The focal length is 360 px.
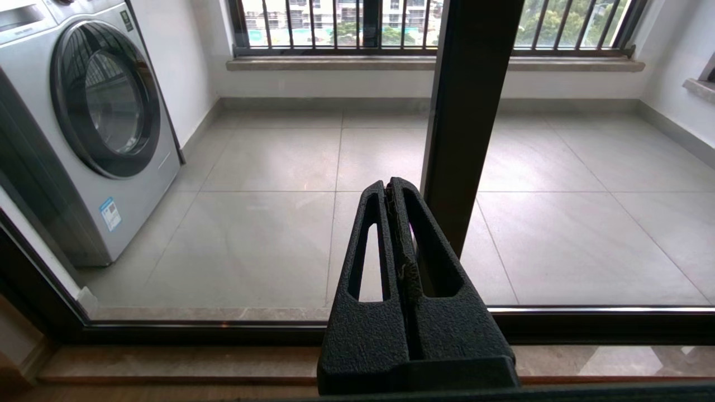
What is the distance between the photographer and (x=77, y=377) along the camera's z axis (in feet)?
2.98

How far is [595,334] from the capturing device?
1029mm

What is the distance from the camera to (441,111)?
555 millimetres

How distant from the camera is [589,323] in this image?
1.01 m

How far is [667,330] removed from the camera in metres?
1.01

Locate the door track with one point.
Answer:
[168,329]

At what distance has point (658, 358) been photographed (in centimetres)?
97.9
